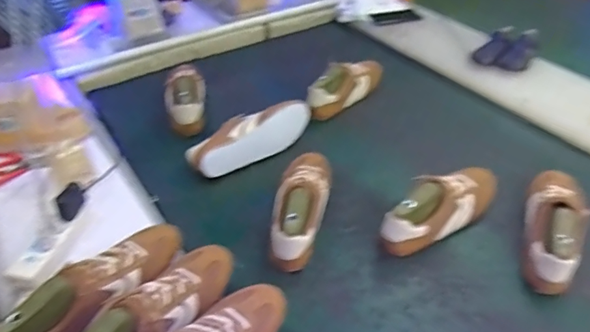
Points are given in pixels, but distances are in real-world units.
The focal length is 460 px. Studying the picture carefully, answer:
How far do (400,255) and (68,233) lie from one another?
1.861 feet

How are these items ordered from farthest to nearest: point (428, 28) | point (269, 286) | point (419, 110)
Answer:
point (428, 28), point (419, 110), point (269, 286)

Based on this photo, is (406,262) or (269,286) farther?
(406,262)

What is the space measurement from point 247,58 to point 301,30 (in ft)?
0.825

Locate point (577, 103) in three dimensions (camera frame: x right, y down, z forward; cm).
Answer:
(66.3, -14.6, 106.8)

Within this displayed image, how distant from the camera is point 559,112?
43.06 inches

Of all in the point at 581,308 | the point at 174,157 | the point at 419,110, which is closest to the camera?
the point at 581,308

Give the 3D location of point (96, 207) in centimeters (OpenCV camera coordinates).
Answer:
(-37.1, 7.8, 85.0)

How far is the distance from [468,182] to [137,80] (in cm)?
92.2

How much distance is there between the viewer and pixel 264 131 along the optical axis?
3.258 ft

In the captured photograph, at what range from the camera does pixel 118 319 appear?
1.814 feet

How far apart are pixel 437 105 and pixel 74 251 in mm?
910

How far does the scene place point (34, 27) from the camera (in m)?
1.547

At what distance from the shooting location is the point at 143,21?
1.286 meters

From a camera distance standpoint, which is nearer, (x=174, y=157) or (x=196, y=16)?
(x=174, y=157)

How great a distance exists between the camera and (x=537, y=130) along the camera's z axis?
3.687ft

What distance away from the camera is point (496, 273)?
78.4 cm

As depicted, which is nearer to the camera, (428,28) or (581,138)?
(581,138)

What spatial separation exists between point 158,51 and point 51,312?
0.869 meters

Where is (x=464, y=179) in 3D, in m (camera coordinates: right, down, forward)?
(0.326, 0.026, 0.875)

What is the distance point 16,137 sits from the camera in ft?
3.143

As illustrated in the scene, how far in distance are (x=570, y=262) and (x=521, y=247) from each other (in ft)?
0.291

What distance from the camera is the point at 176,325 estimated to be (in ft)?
1.992
